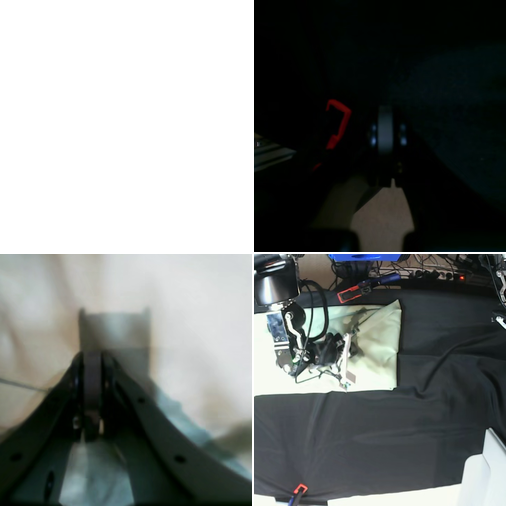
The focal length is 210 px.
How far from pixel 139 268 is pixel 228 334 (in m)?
0.054

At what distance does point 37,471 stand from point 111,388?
0.048 m

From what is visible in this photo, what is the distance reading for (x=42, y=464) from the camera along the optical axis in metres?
0.059

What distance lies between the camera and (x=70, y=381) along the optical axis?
9.2 cm

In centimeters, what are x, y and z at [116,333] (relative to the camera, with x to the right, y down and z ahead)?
(-0.6, -2.6, 11.8)

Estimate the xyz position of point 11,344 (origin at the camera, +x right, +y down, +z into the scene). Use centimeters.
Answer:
(-7.8, -2.4, 13.3)

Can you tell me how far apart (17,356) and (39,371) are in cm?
1.9

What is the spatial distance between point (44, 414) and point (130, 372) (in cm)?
6.1

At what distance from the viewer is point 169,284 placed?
0.349ft

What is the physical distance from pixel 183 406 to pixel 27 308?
11.1 centimetres

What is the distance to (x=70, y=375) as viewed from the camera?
95 millimetres

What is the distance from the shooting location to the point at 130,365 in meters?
0.121

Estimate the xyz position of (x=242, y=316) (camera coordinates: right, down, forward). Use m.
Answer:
(0.053, -0.029, 0.104)

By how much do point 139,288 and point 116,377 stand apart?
4.8 centimetres

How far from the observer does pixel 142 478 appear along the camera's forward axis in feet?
0.247

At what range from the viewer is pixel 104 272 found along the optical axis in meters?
0.110

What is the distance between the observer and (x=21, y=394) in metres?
0.142

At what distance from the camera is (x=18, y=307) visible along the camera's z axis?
0.412 feet
